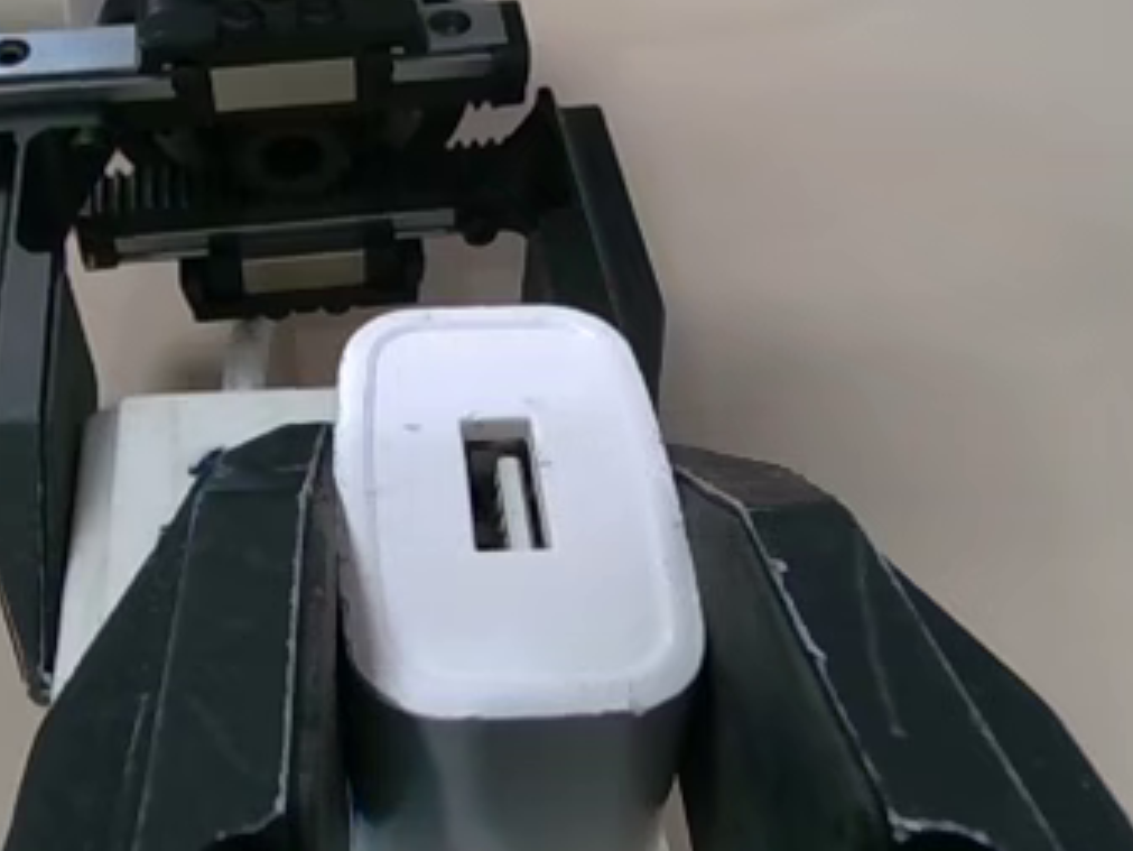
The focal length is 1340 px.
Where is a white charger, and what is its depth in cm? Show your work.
Position in the image: (519, 576)
Opposite edges: (356, 683), (698, 669)
Apparent size = √((698 - 356)² + (683 - 669)²) = 342 px
Actual size ≈ 2.0 cm
Depth = focal length · actual size / apparent size = 1340 · 2.0 / 342 = 7.8 cm
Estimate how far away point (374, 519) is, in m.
0.084
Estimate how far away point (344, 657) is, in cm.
7.7
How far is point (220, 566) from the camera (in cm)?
7.2
